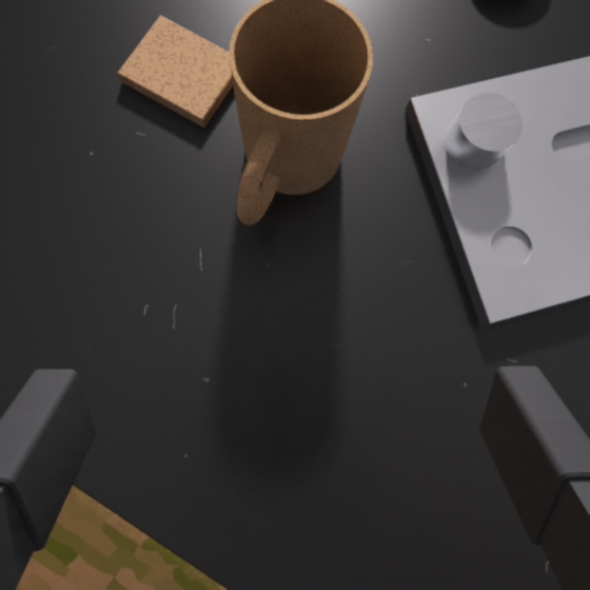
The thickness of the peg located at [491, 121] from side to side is 4 cm.
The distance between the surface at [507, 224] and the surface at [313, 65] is 16 cm.
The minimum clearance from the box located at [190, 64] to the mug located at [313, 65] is 3 cm.
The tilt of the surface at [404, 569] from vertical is 90°.
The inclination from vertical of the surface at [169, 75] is 90°.
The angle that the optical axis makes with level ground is 79°.
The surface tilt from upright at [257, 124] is 0°.
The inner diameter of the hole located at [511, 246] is 3 cm.
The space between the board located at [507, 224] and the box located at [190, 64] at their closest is 12 cm.
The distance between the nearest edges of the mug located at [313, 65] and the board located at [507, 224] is 5 cm.
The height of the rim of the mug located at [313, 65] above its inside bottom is 9 cm.
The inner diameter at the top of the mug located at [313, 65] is 7 cm.
